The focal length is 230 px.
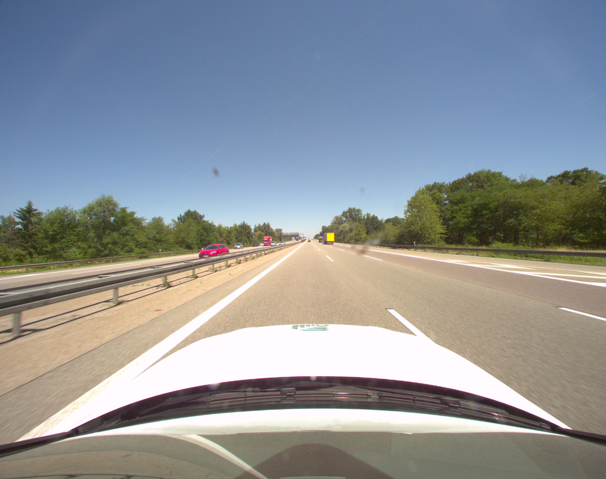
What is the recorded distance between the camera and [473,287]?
7107 millimetres

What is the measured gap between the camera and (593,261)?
1656 centimetres

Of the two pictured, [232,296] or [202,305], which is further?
[232,296]

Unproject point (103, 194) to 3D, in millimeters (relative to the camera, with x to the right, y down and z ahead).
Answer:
(-29474, -6314, 32788)

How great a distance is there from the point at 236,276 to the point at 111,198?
3576 centimetres

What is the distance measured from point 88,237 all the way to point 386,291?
40.3 meters

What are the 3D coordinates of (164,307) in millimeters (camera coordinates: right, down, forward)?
(-3395, 1625, 5399)

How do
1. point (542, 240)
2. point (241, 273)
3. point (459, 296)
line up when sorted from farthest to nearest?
point (542, 240) > point (241, 273) > point (459, 296)

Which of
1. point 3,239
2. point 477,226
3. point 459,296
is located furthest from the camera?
point 3,239

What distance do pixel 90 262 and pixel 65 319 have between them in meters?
30.6

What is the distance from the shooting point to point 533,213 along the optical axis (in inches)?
1353

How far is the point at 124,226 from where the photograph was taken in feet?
119

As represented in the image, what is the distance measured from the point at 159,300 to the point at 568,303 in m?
10.1

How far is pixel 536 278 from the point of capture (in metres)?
8.49

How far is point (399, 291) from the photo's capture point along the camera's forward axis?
6.67 metres

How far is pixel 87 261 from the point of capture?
88.1 ft

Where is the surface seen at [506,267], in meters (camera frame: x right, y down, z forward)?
(10.41, 1.52, 11.82)

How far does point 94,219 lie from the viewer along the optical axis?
1248 inches

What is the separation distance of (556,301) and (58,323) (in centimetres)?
1100

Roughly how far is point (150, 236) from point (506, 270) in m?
91.7

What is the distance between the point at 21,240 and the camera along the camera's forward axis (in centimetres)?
4892

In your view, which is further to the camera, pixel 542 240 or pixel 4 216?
pixel 4 216

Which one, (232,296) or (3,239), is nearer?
(232,296)
